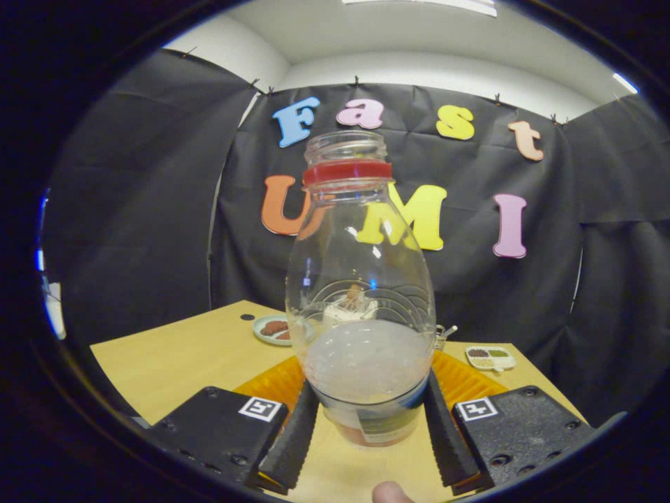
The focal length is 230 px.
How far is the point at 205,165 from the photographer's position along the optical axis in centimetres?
99.8

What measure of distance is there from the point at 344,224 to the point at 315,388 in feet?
0.286

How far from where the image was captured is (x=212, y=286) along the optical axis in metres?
1.104

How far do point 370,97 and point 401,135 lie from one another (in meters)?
0.394

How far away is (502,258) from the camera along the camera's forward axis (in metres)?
0.704

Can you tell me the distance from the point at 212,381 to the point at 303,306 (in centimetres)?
51.9

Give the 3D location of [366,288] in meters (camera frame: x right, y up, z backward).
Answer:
(0.011, -0.015, -0.078)

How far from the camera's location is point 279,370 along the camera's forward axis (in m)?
0.110

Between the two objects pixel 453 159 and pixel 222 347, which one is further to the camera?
pixel 453 159

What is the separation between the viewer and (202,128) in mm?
909

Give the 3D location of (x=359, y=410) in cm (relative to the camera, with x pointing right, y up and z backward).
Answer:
(0.8, -8.5, -8.2)

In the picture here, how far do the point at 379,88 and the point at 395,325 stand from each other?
1.438 meters

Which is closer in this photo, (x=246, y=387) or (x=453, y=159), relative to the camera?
(x=246, y=387)

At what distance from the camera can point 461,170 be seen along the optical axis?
807mm

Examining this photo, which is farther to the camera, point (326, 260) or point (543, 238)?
point (543, 238)

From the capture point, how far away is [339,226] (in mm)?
83

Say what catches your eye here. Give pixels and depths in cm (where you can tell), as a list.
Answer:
- clear plastic bottle [361,307]
- small green plate [272,330]: 68.8 cm
- white divided dish [490,358]: 47.9 cm
- wooden table [183,356]

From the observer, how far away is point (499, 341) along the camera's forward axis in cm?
67.8
